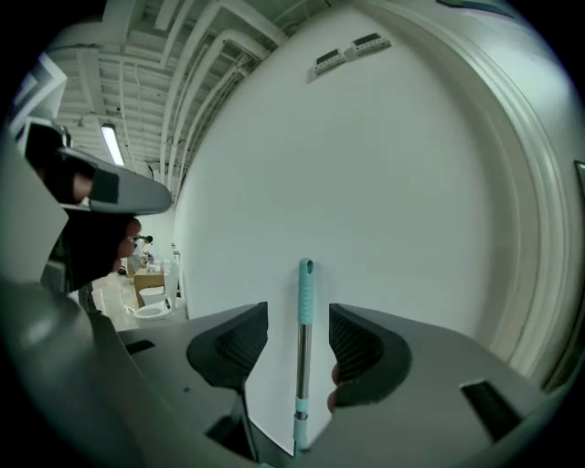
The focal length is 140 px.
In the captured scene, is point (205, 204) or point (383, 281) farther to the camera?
point (205, 204)

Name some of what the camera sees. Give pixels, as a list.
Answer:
- mop (301, 366)

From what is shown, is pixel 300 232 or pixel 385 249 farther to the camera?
pixel 300 232

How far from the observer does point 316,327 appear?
19.8 cm

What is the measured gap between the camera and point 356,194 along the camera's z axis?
0.177m

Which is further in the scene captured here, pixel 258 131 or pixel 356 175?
pixel 258 131

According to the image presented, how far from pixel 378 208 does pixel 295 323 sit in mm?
233

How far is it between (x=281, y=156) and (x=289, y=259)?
0.735 feet

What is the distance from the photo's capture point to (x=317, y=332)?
195 millimetres

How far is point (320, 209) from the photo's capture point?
21.3 centimetres

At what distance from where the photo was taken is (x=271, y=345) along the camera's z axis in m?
0.269

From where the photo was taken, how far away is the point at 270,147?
31.8cm

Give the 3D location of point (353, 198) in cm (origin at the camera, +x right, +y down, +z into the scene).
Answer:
(8.2, -5.1, 17.9)

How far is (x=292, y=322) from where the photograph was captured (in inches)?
9.24

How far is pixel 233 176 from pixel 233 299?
42.6cm

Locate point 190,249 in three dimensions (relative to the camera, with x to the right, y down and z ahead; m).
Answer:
(-0.930, 0.123, 1.067)

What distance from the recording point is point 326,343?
0.602 feet

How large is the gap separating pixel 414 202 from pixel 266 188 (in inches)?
11.20
